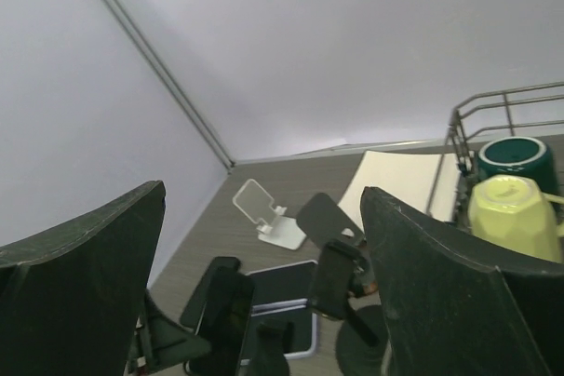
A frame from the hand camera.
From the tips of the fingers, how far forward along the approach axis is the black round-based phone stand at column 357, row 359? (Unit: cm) 1
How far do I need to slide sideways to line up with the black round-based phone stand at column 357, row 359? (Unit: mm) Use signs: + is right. +118
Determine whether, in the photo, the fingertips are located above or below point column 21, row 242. above
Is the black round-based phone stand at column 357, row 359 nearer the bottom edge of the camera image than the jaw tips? yes
